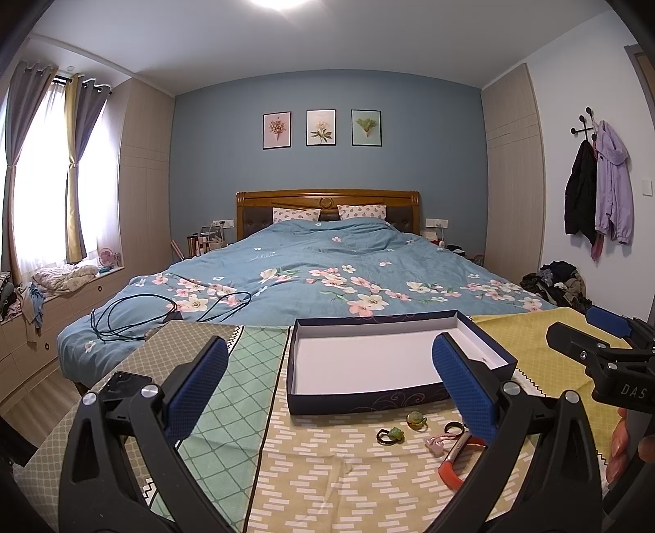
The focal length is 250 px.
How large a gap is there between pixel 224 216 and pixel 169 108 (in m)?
1.582

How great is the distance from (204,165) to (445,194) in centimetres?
258.8

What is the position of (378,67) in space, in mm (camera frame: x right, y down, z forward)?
(506, -2046, 2001)

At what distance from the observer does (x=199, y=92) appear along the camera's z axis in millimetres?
2144

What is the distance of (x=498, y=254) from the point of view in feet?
7.174

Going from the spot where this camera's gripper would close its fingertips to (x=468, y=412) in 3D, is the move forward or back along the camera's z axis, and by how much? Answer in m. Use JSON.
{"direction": "back", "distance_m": 0.062}

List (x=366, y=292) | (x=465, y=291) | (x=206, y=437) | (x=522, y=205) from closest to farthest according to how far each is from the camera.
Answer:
(x=206, y=437) < (x=366, y=292) < (x=465, y=291) < (x=522, y=205)

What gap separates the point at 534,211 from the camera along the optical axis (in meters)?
1.591

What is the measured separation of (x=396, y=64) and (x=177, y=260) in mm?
3220

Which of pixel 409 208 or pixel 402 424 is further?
pixel 409 208

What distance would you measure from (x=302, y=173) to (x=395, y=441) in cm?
243.5

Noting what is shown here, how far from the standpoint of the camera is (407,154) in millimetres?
2276

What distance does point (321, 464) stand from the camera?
0.172 metres

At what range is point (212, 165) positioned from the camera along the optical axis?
2.356 meters

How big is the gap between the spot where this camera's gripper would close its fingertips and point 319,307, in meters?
0.525

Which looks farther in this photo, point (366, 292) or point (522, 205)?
point (522, 205)

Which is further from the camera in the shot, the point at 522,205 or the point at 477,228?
the point at 477,228

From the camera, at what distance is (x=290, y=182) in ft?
7.819

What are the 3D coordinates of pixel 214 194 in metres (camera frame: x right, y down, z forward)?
(-1.234, -0.754, 2.426)

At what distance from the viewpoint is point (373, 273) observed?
1.064 metres

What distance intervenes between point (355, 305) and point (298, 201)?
1.836 meters

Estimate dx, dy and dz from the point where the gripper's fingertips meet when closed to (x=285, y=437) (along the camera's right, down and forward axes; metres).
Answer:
(-0.043, 0.135, 0.073)

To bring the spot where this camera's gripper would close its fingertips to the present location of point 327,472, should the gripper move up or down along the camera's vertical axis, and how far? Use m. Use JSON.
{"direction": "down", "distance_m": 0.145}

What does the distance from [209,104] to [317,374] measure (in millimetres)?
3018

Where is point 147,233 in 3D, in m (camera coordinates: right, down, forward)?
(-1.900, -0.320, 2.110)

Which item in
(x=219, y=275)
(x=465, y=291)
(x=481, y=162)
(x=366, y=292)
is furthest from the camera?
(x=481, y=162)

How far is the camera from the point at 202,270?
112.0cm
